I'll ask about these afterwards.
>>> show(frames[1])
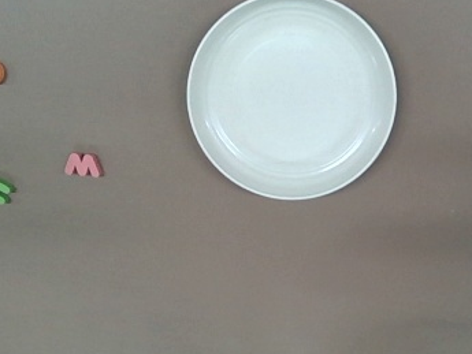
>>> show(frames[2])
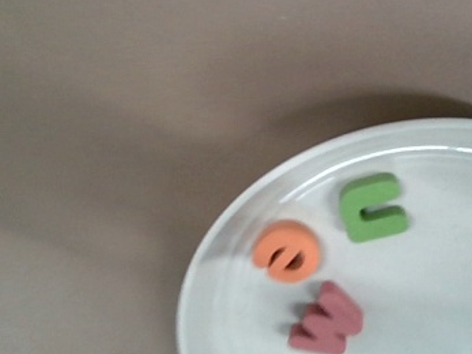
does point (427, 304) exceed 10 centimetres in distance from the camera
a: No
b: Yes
b
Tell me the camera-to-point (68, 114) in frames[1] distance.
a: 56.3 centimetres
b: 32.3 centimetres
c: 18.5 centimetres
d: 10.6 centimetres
a
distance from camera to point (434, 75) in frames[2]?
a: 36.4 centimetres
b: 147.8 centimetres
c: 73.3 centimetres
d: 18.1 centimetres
d
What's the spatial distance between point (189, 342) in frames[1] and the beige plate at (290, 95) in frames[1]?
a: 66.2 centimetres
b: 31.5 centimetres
b
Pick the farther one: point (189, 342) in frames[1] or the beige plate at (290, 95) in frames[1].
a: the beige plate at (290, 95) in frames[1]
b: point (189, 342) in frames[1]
b
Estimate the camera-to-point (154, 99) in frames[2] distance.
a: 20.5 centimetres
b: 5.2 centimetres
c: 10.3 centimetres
a
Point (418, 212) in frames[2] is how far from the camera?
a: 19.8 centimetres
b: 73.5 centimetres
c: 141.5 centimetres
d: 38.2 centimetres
a
